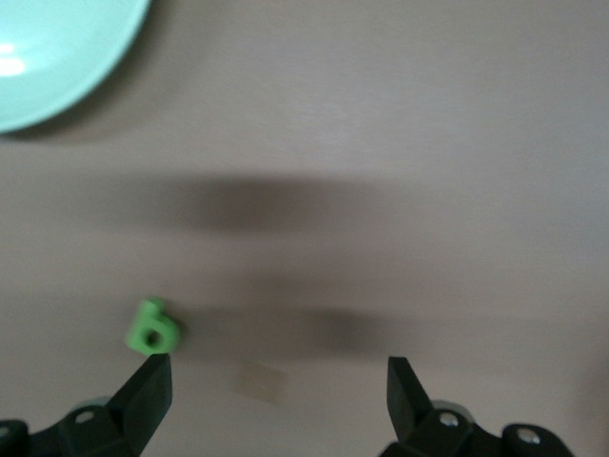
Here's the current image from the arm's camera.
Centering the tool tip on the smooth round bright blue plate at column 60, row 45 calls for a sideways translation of 12 cm to the left.
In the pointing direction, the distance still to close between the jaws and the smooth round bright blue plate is 4 cm.
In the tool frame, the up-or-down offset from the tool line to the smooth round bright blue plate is 15 cm up.
